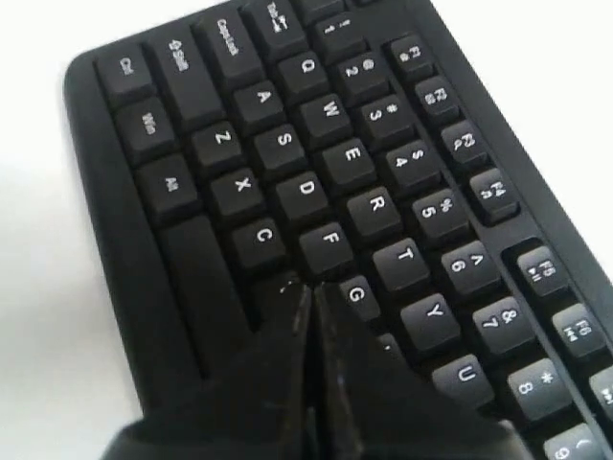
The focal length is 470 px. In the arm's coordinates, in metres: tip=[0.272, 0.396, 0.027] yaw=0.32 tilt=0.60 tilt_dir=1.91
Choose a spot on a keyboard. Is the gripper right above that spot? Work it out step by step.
Keyboard: at (266, 144)
Where the gripper would land: (310, 340)
Error right in the picture ≈ -0.016 m
Error up in the picture ≈ 0.064 m
Picture right, in the arm's axes = (cos(yaw), sin(yaw)) = (cos(0.32), sin(0.32)) = (0.949, 0.315)
Picture up, in the arm's axes = (-sin(yaw), cos(yaw)) = (-0.315, 0.949)
Move = error right · picture right + error up · picture up = -0.016 · (0.949, 0.315) + 0.064 · (-0.315, 0.949) = (-0.035, 0.056) m
Goal = tip + move = (0.272, 0.396) + (-0.035, 0.056) = (0.237, 0.452) m
Length of the move = √((-0.035)² + 0.056²) = 0.066 m
Lined up (within 0.02 m)? 0.066 ≥ 0.02, so no
